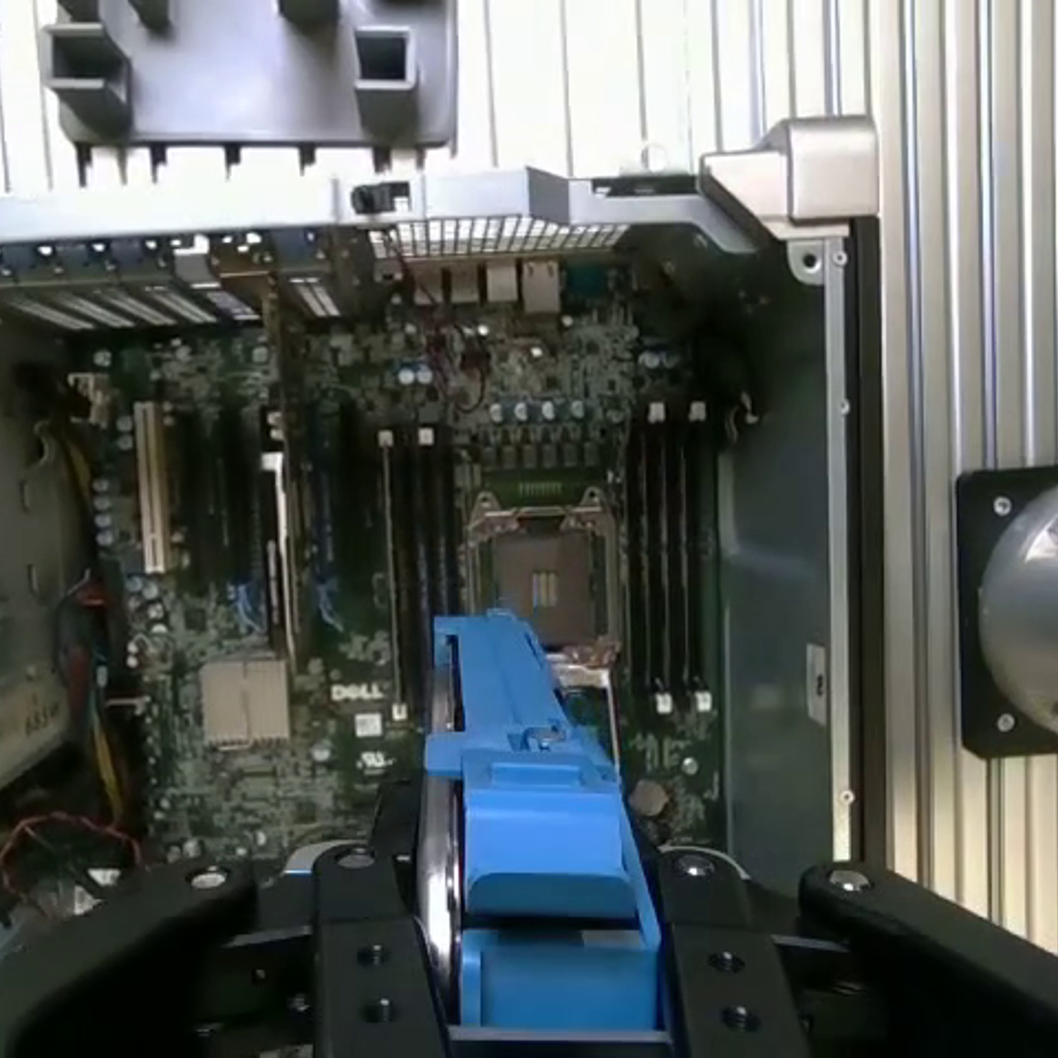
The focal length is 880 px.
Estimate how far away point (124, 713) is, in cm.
45.8
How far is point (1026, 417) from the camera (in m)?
0.472
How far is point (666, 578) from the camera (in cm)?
45.4
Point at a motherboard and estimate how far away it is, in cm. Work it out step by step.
Pixel: (450, 417)
Opposite edges: (103, 572), (716, 554)
Span in pixels = √((716 − 103)² + (572 − 554)²) = 613 px
Actual span ≈ 31.8 cm
Distance = focal length × actual span ÷ span in pixels = 880 × 31.8 ÷ 613 = 45.7 cm
